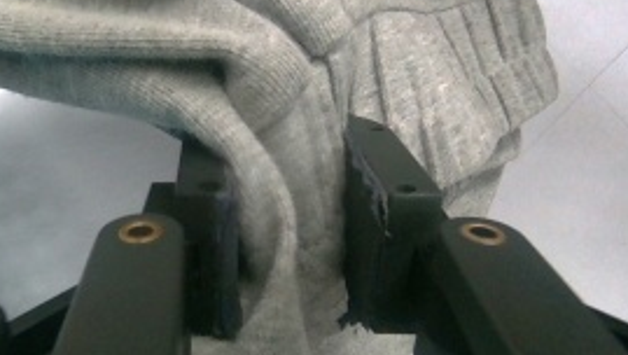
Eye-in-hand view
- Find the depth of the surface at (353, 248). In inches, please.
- 3.9 inches.
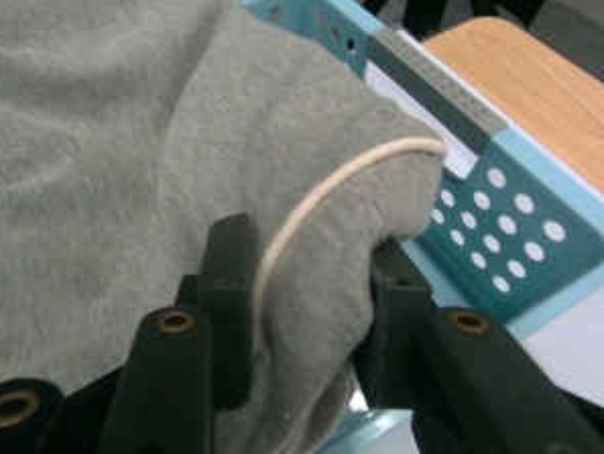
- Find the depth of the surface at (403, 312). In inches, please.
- 3.1 inches.
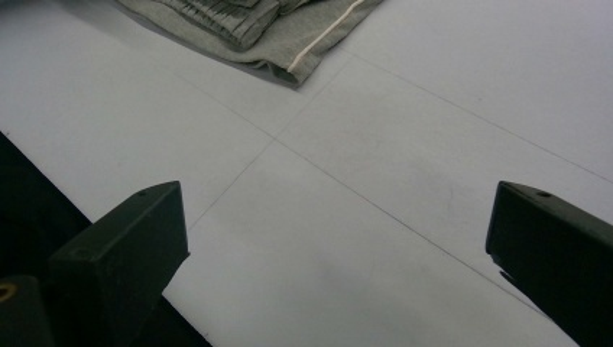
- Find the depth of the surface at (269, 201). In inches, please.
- 7.3 inches.
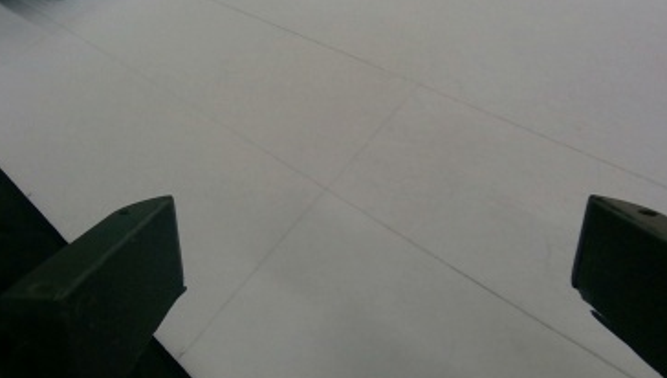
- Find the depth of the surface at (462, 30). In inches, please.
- 10.5 inches.
